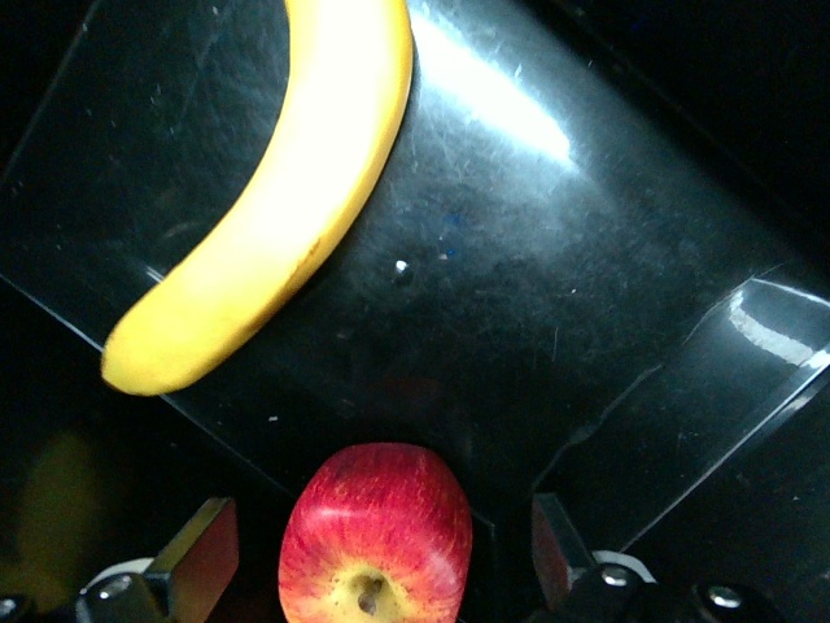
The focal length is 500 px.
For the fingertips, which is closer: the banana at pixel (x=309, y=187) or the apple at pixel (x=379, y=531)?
the apple
